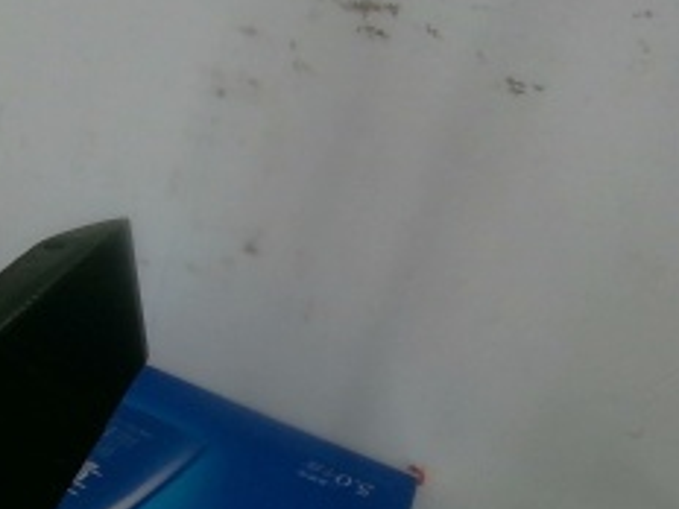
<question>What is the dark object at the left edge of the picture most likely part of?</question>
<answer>the gripper</answer>
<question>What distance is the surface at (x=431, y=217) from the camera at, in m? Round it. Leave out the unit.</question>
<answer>0.29</answer>
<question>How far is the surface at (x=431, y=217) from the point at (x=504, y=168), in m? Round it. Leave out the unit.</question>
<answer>0.04</answer>
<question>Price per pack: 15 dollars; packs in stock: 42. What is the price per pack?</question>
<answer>15 dollars</answer>
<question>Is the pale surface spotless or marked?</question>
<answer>marked with dark specks</answer>
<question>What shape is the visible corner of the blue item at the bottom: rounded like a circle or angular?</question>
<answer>angular</answer>
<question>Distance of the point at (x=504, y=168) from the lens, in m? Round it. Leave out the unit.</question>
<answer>0.28</answer>
